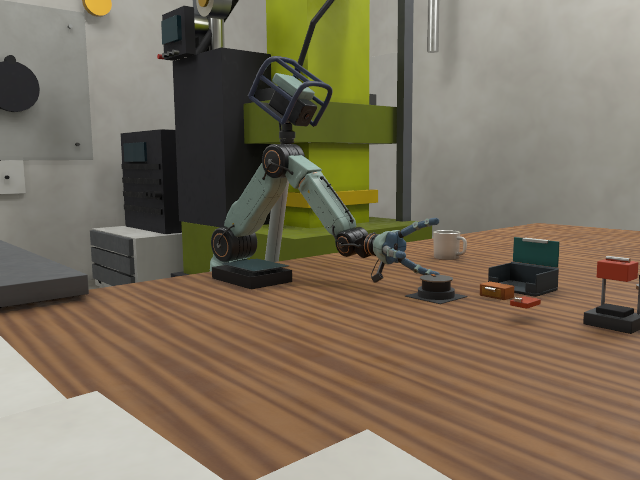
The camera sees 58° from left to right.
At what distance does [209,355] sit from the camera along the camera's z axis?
101.6 centimetres

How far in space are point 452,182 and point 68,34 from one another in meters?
3.977

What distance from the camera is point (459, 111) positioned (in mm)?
5719

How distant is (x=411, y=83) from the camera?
14.482 feet

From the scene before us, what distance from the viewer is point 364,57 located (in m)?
4.294

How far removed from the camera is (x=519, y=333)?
1.128m

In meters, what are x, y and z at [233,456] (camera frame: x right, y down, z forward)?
(-0.099, 0.249, 0.668)

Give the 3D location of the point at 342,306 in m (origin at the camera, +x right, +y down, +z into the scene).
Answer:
(0.052, 0.154, 1.348)

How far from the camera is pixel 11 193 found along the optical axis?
5.281 m

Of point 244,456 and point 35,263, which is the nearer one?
point 244,456

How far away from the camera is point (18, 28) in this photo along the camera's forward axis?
17.139ft

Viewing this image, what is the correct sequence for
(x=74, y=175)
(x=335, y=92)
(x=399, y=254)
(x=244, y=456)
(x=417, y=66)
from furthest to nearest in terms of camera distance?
(x=417, y=66) → (x=74, y=175) → (x=335, y=92) → (x=399, y=254) → (x=244, y=456)

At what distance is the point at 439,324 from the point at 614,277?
1.151ft

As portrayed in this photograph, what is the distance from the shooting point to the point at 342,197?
4.217 meters

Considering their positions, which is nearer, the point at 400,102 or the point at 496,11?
the point at 400,102

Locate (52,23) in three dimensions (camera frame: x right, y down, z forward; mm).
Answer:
(-2487, -2013, 5404)

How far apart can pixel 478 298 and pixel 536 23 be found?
4410mm

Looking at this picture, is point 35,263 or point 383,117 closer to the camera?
point 35,263

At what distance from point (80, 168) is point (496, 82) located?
13.353 ft

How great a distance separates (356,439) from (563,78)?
5.028 metres

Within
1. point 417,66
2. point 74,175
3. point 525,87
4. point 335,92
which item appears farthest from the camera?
point 417,66

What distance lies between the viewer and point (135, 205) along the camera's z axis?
5472mm

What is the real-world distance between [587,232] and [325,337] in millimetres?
1966
